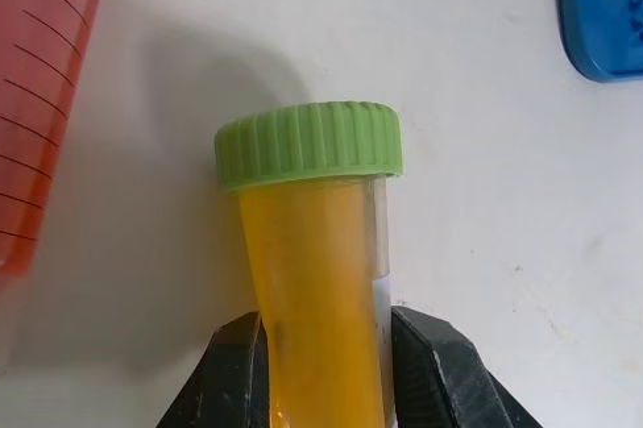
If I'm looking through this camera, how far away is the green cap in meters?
0.083 metres
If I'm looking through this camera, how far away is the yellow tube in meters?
0.087 metres
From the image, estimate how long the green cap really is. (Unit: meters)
0.032 metres
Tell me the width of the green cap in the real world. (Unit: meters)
0.012 metres
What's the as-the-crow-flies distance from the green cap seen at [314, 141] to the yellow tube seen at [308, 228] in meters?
0.014 metres
